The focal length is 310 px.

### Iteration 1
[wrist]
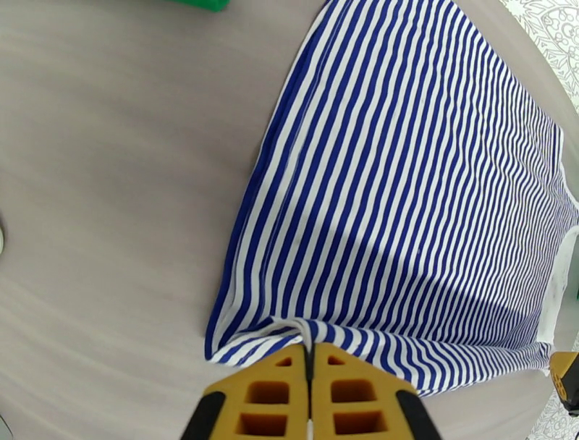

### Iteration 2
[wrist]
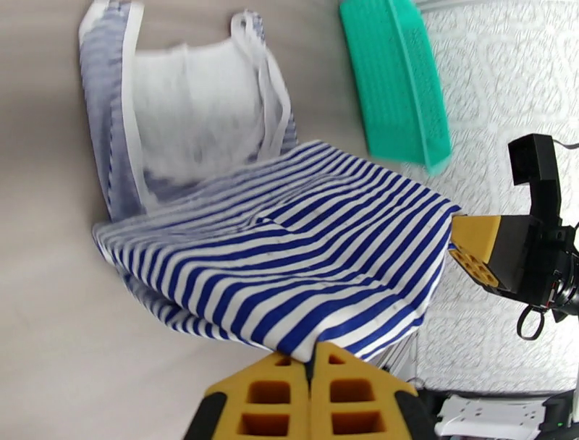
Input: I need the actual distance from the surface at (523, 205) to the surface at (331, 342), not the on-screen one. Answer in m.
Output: approx 0.663 m
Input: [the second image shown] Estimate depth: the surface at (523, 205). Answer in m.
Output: Somewhere near 0.528 m.
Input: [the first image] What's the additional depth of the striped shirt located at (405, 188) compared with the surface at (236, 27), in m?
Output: The gap is 0.041 m.
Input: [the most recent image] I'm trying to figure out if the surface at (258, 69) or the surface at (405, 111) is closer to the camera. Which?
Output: Pretty sure it's the surface at (258, 69).
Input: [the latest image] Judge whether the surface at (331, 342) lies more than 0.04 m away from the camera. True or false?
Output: True.
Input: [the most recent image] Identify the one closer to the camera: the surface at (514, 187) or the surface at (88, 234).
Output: The surface at (88, 234) is nearer the lens.
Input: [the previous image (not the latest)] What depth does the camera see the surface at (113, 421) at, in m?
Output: I'd estimate 0.129 m.
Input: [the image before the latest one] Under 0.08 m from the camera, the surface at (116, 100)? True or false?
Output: False.
